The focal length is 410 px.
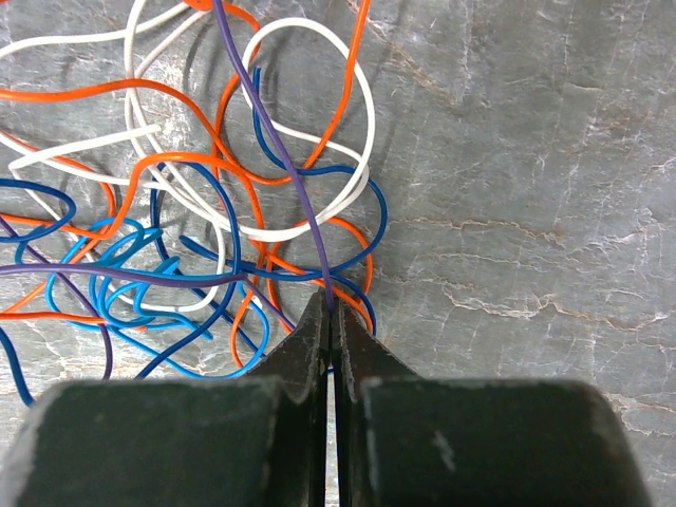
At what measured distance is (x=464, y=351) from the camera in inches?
6.37

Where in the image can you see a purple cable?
(283, 158)

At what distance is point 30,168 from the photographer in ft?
0.44

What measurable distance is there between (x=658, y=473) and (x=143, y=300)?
235 mm

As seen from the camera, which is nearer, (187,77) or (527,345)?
(187,77)

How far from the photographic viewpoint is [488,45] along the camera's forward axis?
4.98 inches

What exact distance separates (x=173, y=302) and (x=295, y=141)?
0.07m

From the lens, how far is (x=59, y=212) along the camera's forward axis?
139 mm

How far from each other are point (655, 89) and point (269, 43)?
0.12 m

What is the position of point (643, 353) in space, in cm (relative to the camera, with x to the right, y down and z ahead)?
(12.4, 4.0, 16.5)

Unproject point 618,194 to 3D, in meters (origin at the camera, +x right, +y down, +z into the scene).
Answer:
(0.099, -0.021, 0.143)

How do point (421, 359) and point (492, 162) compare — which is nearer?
point (492, 162)

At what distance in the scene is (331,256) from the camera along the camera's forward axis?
14.7 cm

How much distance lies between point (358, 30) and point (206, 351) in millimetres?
124

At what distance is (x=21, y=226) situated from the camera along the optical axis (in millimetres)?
140

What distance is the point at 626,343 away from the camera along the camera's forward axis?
0.16m

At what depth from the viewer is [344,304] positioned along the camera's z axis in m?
0.13
